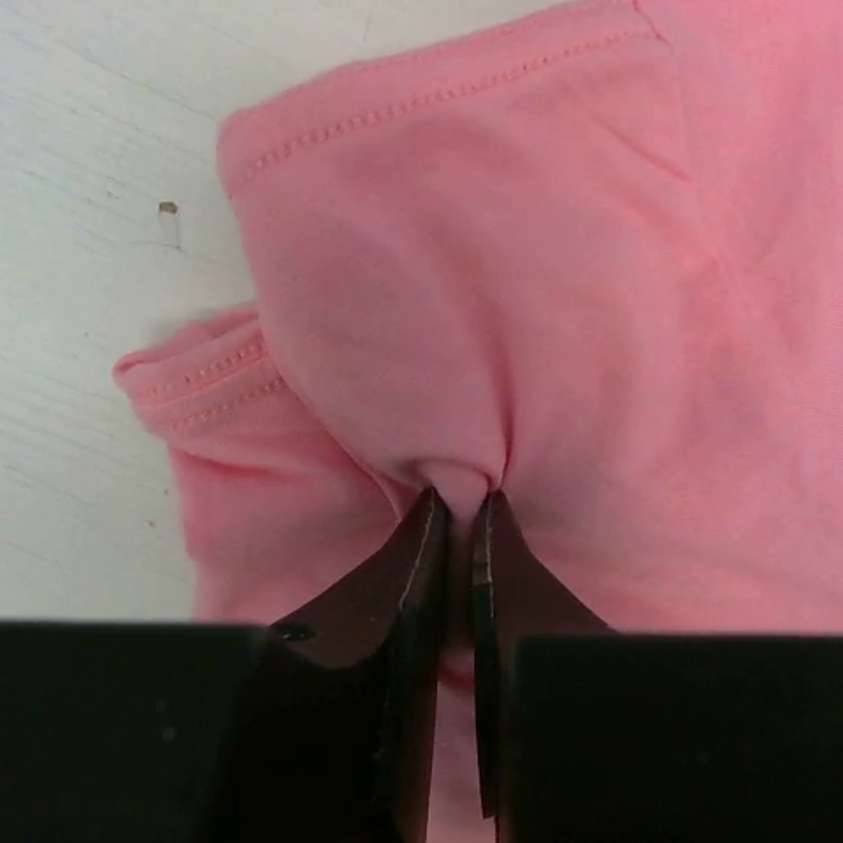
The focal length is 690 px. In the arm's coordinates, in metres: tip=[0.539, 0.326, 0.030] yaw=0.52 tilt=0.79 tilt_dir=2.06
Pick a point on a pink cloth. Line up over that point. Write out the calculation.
Pink cloth: at (585, 253)
Going straight down, the gripper lands at: (464, 508)
Offset right in the picture ≈ 0.023 m
Offset up in the picture ≈ 0.052 m
Picture right, in the arm's axes = (cos(yaw), sin(yaw)) = (cos(0.52), sin(0.52)) = (0.868, 0.497)
Picture up, in the arm's axes = (-sin(yaw), cos(yaw)) = (-0.497, 0.868)
Move = offset right · picture right + offset up · picture up = 0.023 · (0.868, 0.497) + 0.052 · (-0.497, 0.868) = (-0.006, 0.057) m
Target = tip + move = (0.539, 0.326) + (-0.006, 0.057) = (0.533, 0.383) m
Length of the move = √((-0.006)² + 0.057²) = 0.057 m
Lined up to begin with (within 0.02 m)? 0.057 ≥ 0.02, so no
